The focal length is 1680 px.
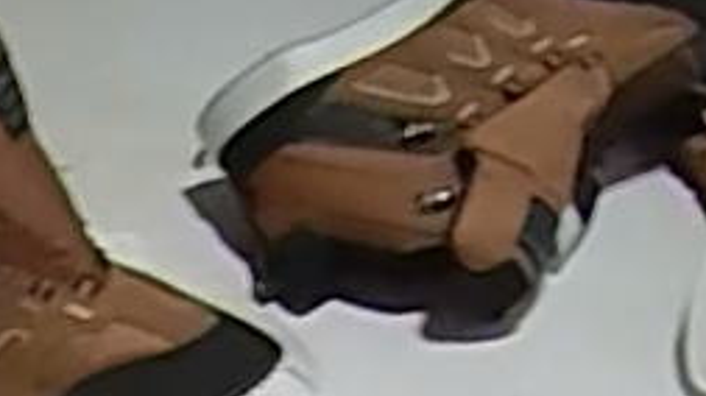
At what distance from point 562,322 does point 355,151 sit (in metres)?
0.141

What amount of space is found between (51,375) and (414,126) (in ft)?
0.711

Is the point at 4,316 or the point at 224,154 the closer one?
the point at 4,316

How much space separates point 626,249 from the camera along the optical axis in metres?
0.927

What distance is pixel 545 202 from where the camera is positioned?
2.728 feet

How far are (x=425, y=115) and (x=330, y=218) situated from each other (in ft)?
0.230

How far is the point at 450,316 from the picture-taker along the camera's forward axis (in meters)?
0.856

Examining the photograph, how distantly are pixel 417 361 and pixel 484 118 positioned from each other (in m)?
0.126

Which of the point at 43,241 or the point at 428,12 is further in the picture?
the point at 428,12

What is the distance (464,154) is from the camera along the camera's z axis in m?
0.831

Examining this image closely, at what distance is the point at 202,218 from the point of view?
90.7 centimetres

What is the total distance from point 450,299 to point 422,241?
0.040 meters

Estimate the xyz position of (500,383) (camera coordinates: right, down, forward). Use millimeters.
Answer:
(73, 92, 830)

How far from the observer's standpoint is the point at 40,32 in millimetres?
1335

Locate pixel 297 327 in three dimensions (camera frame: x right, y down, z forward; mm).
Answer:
(-28, 65, 845)

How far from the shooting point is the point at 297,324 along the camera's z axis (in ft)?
2.779

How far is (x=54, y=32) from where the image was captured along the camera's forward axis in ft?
4.355

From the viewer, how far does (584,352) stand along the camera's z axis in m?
0.849

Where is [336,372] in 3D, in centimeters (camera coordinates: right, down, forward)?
(-0.8, 8.5, 82.1)

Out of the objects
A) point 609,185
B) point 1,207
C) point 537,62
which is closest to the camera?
point 1,207

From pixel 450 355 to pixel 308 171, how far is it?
0.384 ft

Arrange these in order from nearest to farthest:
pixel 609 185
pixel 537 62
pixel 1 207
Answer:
pixel 1 207
pixel 537 62
pixel 609 185
